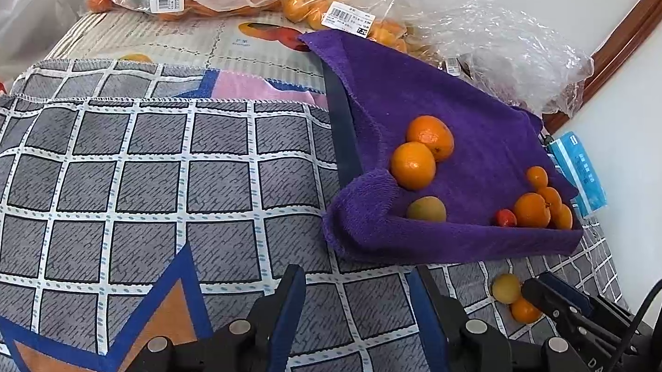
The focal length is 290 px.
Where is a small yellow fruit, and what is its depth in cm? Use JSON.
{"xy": [426, 209], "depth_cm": 17.4}
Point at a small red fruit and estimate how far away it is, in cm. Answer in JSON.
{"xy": [506, 217], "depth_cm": 22.4}
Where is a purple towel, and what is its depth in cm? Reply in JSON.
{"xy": [389, 87], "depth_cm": 27.5}
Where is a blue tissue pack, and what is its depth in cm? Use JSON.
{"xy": [568, 150], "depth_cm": 41.5}
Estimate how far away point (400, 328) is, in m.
0.151
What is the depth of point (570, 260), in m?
0.302
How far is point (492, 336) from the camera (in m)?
0.069
